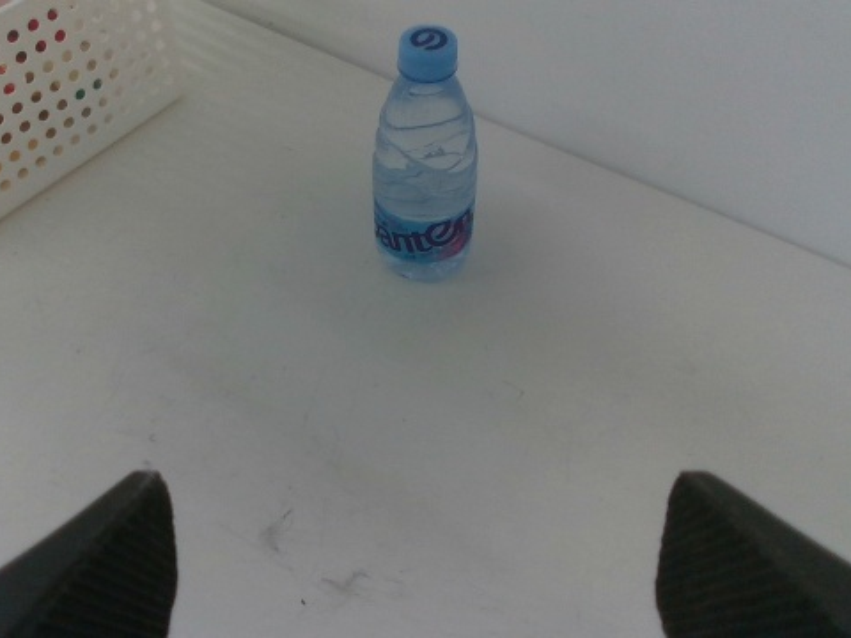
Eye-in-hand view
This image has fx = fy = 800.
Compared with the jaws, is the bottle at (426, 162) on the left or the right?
right
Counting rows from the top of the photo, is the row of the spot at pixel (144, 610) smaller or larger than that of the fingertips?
larger
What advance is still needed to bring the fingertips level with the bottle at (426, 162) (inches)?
14.3
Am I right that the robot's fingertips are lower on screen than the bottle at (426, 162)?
yes
